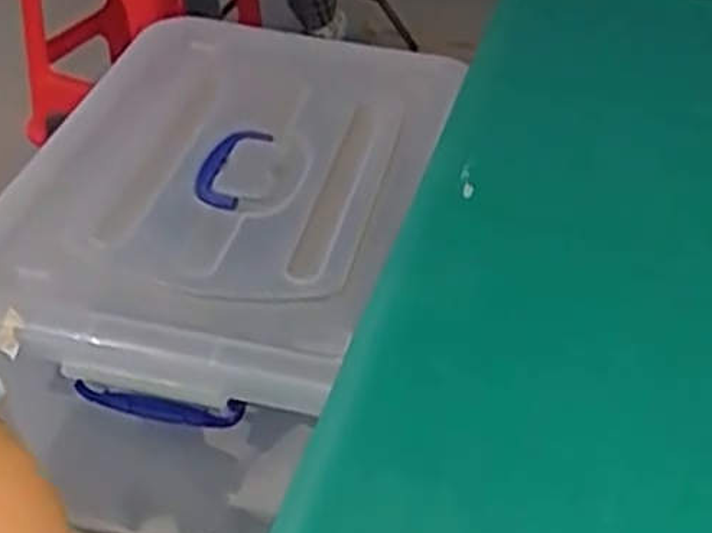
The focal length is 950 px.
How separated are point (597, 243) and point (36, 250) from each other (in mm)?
575

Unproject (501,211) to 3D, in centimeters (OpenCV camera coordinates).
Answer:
(14.9, -5.6, 96.0)

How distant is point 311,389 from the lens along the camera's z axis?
2.817ft

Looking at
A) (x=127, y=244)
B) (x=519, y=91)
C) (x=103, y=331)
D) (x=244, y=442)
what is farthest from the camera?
(x=244, y=442)

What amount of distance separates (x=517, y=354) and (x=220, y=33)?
63.8cm

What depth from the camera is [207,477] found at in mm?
1138

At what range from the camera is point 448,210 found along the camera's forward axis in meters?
1.012

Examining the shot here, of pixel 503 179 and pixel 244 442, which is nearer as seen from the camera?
pixel 503 179

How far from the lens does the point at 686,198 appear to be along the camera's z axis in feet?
2.894

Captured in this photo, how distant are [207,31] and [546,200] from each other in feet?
2.232

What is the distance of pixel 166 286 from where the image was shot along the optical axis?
3.064 ft

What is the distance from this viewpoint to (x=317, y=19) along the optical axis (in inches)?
75.40

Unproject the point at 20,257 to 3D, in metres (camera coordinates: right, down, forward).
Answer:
(-0.349, -0.009, 0.997)

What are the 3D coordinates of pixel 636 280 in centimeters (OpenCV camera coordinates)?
(26.4, 1.4, 88.2)

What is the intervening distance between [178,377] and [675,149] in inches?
19.10

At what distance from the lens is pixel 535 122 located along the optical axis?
2.690 ft

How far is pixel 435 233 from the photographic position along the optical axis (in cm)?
105.5

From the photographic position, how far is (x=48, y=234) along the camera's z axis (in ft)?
3.345

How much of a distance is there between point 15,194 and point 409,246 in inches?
17.92

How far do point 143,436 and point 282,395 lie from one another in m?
0.359

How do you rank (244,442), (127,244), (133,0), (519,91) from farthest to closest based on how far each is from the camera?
1. (133,0)
2. (244,442)
3. (127,244)
4. (519,91)

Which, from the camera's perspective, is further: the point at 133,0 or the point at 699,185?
the point at 133,0
